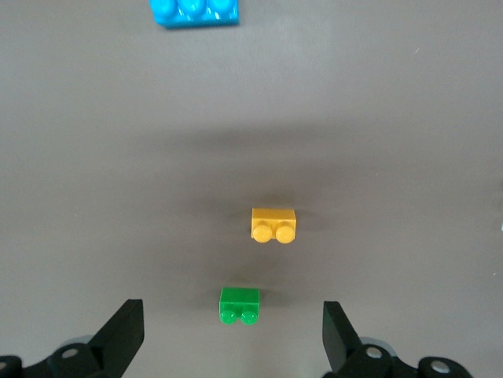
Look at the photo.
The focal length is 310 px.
Question: Working up from the photo's lower edge, would the block at (x=171, y=13) be met later than the small orange-yellow plastic two-stud brick at (x=271, y=224)?
Answer: yes

Question: Measured horizontally, which is nearer the right border of the photo: the small orange-yellow plastic two-stud brick at (x=271, y=224) or the block at (x=171, y=13)?
Answer: the small orange-yellow plastic two-stud brick

Question: Suppose a gust pushed the block at (x=171, y=13) rightward in the camera's view. Would that bring it nearer to the small orange-yellow plastic two-stud brick at (x=271, y=224) side to side?
Answer: yes

